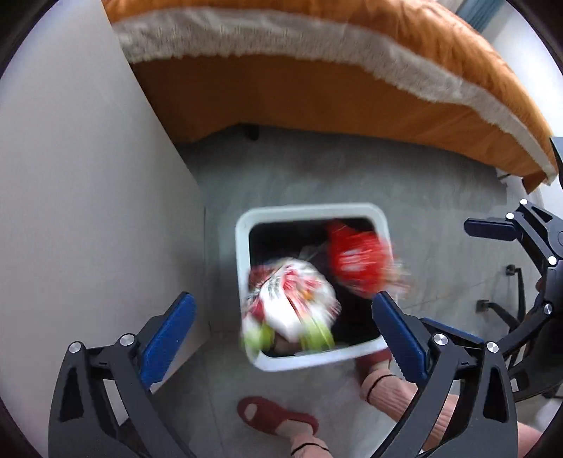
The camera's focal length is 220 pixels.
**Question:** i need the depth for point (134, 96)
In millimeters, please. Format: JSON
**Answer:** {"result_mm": 152}

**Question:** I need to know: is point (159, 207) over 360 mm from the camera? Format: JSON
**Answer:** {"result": false}

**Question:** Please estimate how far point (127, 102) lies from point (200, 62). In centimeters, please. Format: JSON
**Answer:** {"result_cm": 19.0}

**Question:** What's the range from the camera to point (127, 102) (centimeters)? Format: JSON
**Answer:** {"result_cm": 14.3}

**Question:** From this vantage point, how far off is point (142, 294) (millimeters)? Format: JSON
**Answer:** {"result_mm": 190}

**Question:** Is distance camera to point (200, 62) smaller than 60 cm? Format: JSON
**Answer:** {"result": true}

